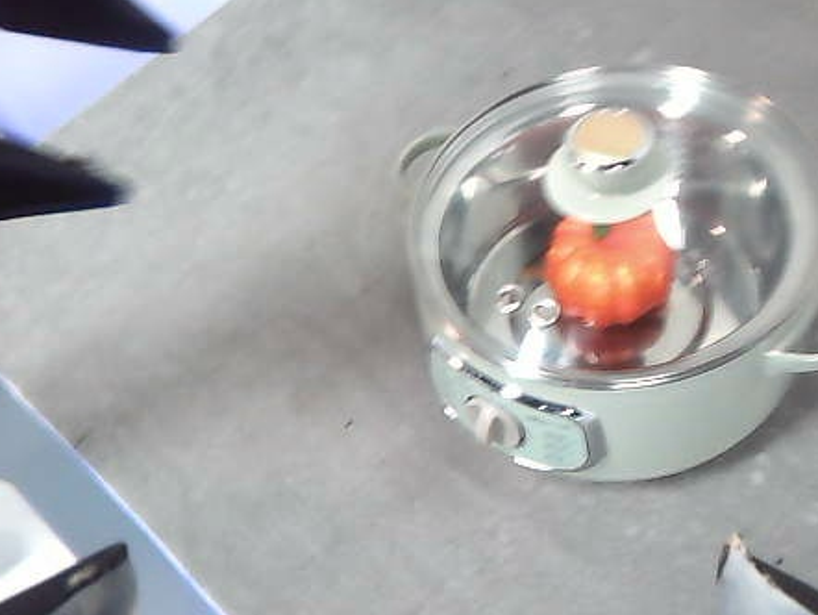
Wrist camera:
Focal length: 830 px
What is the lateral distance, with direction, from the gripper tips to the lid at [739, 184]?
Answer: 0.188 metres right.
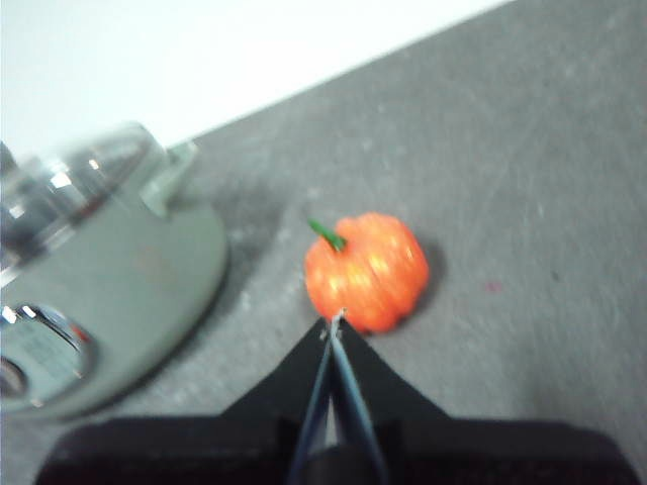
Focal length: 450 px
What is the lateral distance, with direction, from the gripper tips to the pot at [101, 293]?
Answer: 0.156 metres left.
